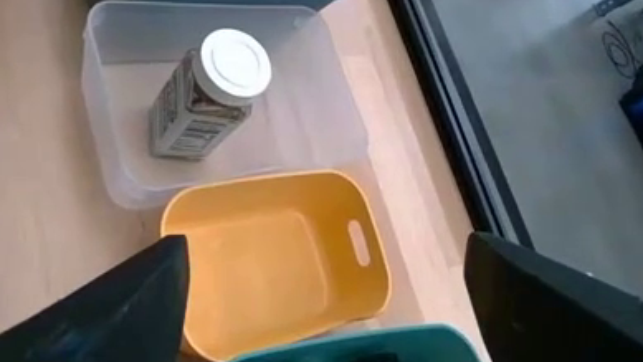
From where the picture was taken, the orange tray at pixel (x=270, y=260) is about 0.40 m away.
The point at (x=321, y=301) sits 0.41 m from the camera.
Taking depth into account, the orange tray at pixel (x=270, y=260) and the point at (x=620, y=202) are 2.57 m apart.
